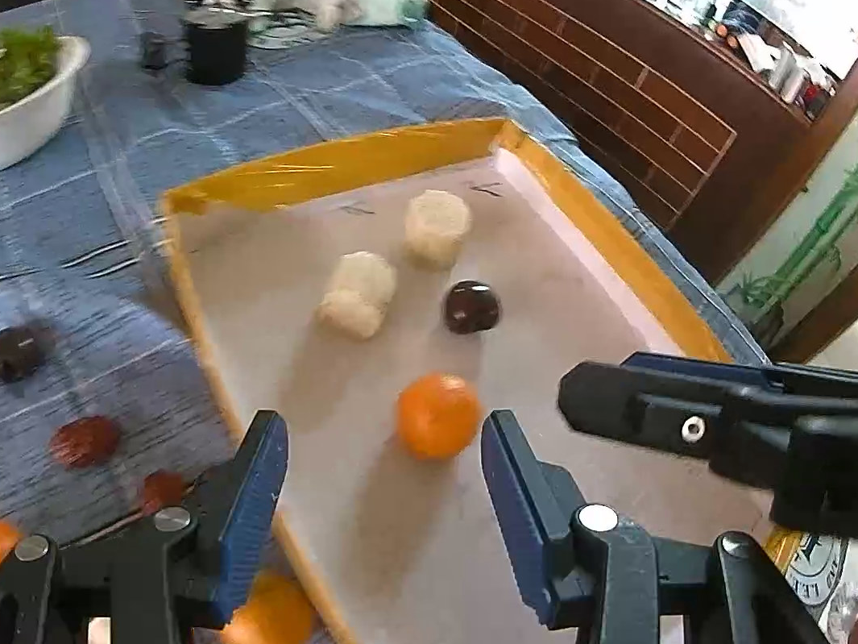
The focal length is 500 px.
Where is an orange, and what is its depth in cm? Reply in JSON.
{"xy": [438, 416], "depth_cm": 19.7}
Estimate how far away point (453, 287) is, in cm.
24.7
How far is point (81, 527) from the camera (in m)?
0.162
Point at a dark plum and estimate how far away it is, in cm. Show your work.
Pixel: (470, 307)
Endpoints: (442, 307), (501, 307)
Apparent span = 501 − 442 = 59 px
Real span ≈ 3.0 cm
Distance from the camera = focal length × real span / apparent span = 500 × 3.0 / 59 = 25.4 cm
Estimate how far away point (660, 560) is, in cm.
6.4
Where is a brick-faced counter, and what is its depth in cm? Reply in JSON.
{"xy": [590, 49], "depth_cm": 82.9}
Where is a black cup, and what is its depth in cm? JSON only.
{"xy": [217, 49], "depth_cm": 34.1}
